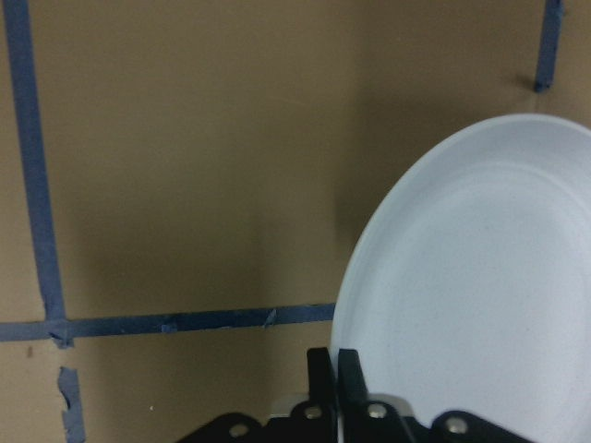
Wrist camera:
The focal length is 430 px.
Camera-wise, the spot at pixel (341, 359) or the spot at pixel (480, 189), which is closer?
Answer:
Looks like the spot at pixel (341, 359).
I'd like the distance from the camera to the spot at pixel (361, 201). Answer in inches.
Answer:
That's 8.6 in.
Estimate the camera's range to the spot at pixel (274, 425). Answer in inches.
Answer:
About 4.5 in.
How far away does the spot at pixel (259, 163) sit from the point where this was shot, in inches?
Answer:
Roughly 8.2 in from the viewpoint.
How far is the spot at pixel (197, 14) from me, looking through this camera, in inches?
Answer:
It's roughly 7.4 in from the lens.
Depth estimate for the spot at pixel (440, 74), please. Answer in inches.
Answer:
8.2 in.
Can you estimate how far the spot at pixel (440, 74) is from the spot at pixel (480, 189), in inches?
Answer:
The distance is about 2.4 in.
